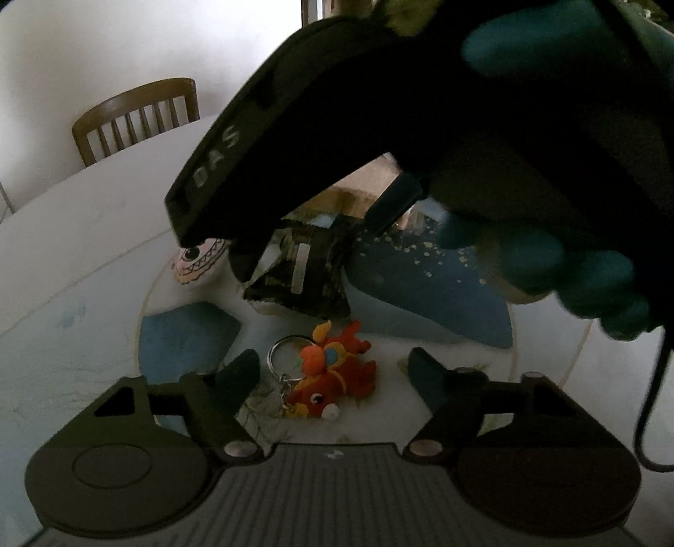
The distance separating the spot at pixel (429, 320) and the red fish keychain at (331, 385) is roughly 7 centimetres.
The distance from the camera to the spot at pixel (429, 320) is 18 centimetres.
The depth offset of the spot at pixel (476, 272) relative to the red fish keychain at (331, 385) is 6 centimetres.
The straight-line distance between the spot at pixel (503, 329) and the spot at pixel (274, 423) is 14 centimetres.
For the spot at pixel (503, 329) versus the spot at pixel (151, 50), the deeper object is the spot at pixel (151, 50).
